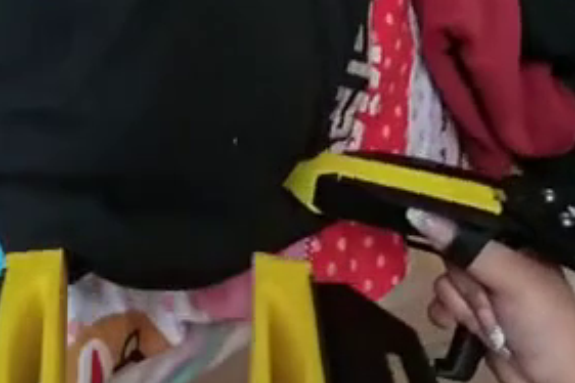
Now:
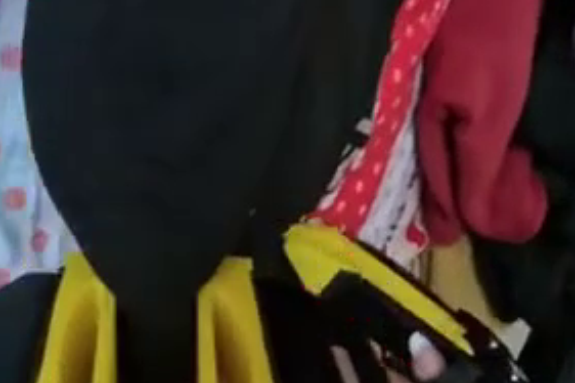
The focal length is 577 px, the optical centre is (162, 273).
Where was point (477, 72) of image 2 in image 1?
out of view
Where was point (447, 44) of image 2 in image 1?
out of view
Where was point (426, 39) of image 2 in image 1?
out of view
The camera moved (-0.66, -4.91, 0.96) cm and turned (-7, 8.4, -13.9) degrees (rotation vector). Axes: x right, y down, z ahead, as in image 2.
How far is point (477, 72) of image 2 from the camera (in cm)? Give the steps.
Same point in image 1: out of view, so can't triangulate
Estimated depth ~ 32.9 cm
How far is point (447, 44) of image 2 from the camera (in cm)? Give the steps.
Same point in image 1: out of view, so can't triangulate
Estimated depth ~ 33.8 cm
